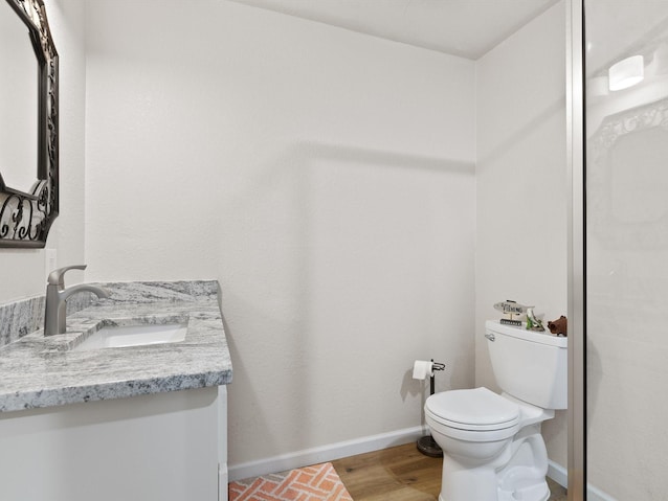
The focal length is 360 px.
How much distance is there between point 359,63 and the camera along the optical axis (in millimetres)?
2143

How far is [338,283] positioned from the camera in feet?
6.82

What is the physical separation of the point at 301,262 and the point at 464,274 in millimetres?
1111

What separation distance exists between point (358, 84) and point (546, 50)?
1.01m

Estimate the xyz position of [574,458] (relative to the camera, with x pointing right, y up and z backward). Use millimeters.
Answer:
(836, -725, -1269)

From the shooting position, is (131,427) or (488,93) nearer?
(131,427)

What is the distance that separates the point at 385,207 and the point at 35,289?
1.67 metres

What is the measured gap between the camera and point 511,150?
2153 mm

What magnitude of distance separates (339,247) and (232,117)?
892 mm

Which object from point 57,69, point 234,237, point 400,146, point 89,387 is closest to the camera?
point 89,387

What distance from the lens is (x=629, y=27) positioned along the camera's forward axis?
111cm

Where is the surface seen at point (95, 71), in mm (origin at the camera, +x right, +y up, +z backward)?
(-1088, 818, -1663)

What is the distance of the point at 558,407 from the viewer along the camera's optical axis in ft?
5.30

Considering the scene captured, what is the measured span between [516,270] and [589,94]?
3.62ft

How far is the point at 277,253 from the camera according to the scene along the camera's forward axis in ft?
6.42

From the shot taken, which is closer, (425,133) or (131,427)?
(131,427)

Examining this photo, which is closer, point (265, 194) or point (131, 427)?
point (131, 427)

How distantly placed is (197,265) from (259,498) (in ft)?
3.74

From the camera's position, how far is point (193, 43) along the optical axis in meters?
1.81

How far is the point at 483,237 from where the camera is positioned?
236cm

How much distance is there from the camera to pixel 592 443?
122 centimetres

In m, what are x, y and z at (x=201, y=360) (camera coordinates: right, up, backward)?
(-0.28, -0.23, -0.77)

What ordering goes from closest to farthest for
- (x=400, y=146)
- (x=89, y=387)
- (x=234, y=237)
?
(x=89, y=387)
(x=234, y=237)
(x=400, y=146)
